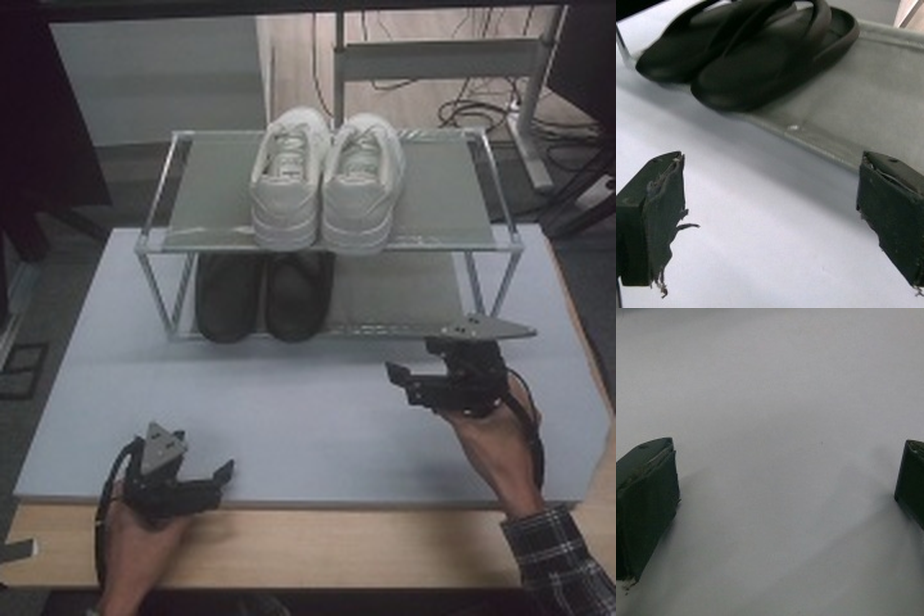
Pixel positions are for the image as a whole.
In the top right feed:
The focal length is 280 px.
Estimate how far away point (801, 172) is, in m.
0.244
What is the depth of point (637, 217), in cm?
6.8
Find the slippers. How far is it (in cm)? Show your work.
Location: (752, 52)
Opposite edges: (639, 55), (841, 55)
Size in the image = 841 - 639 = 202 px
True size ~ 25.0 cm
Distance = focal length * true size / size in the image = 280 * 25.0 / 202 = 34.7 cm
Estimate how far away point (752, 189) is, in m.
0.238
